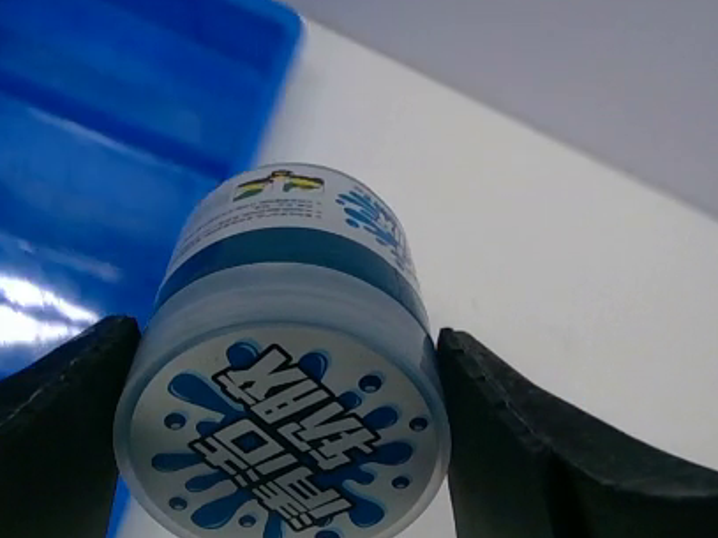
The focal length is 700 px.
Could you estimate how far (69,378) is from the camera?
10.5 centimetres

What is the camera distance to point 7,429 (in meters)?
0.08

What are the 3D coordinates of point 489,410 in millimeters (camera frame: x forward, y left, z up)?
(102, -19, -20)

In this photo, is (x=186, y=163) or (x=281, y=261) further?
(x=186, y=163)

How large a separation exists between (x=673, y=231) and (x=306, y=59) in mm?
326

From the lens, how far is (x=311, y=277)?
0.392 ft

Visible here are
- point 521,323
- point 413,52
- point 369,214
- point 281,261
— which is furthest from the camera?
point 521,323

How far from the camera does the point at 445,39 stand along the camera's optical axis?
464 mm

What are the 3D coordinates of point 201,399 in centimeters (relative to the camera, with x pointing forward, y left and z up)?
(11.8, 2.7, -2.3)

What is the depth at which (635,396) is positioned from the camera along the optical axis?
0.55 meters

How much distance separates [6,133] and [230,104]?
5.61 inches

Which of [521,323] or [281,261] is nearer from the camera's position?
[281,261]

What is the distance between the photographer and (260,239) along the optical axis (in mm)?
130

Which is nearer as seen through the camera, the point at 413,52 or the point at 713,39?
the point at 713,39

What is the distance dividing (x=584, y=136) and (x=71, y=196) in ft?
1.22

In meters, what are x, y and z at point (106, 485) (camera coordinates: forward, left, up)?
(0.124, 0.046, -0.040)

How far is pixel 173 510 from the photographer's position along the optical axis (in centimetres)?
13.2

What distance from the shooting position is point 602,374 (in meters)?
0.54

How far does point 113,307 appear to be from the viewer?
428 millimetres

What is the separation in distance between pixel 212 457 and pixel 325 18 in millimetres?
414

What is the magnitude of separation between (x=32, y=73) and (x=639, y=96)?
39.0cm

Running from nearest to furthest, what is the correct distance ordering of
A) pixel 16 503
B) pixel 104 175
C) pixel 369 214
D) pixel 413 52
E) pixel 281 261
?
pixel 16 503, pixel 281 261, pixel 369 214, pixel 104 175, pixel 413 52
